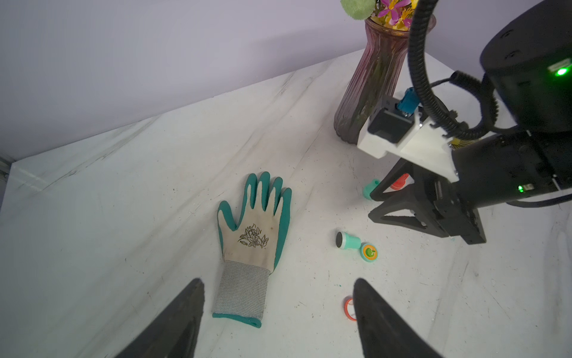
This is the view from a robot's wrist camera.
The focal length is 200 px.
> The distance from the gripper fingertips to the teal glove is what? Use mm. No need to be exact. Just the number.
247
